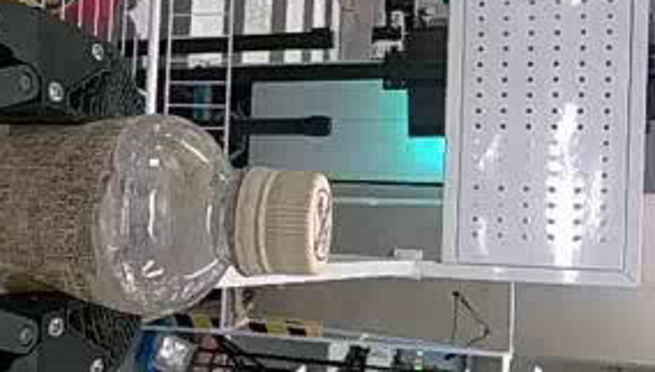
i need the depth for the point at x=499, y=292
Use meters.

2.001

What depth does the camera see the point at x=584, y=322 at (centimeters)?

198.6

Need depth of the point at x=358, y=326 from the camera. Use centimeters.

215.0

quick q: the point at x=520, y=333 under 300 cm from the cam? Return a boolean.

True

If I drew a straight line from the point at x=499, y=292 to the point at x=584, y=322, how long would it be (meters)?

0.360

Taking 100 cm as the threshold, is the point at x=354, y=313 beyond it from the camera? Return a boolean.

True

